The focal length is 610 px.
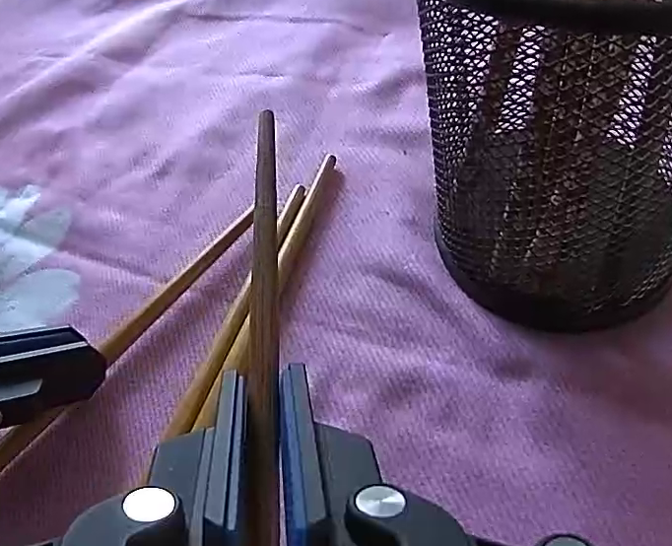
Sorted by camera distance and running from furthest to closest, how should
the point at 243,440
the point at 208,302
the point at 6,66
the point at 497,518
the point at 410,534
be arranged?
the point at 6,66 → the point at 208,302 → the point at 497,518 → the point at 243,440 → the point at 410,534

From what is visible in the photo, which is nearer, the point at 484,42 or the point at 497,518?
the point at 484,42

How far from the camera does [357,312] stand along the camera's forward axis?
174 millimetres

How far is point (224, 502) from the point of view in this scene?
0.264 feet

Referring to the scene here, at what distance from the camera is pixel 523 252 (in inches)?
5.77

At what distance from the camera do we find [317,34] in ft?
0.892

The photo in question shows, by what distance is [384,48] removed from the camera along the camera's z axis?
25.5cm

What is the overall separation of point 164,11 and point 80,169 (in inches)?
5.25

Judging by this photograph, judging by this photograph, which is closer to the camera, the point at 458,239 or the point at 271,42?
the point at 458,239

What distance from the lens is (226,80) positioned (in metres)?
0.263

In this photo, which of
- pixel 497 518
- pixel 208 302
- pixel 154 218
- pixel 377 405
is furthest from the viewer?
pixel 154 218

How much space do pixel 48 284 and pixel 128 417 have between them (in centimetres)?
7.0

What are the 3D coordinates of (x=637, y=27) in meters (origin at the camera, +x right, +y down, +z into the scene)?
(0.051, -0.039, 0.084)

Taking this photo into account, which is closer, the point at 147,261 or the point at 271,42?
the point at 147,261

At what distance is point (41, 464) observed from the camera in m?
0.156

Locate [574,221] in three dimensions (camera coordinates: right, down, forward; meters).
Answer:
(0.055, -0.011, 0.132)

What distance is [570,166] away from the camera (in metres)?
0.120

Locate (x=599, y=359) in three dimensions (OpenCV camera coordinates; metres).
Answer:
(0.070, 0.023, 0.149)

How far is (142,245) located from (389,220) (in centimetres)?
8.7

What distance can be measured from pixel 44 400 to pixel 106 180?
0.115 m

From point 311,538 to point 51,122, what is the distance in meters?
0.265

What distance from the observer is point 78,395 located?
160 mm

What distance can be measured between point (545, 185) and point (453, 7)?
0.044 meters
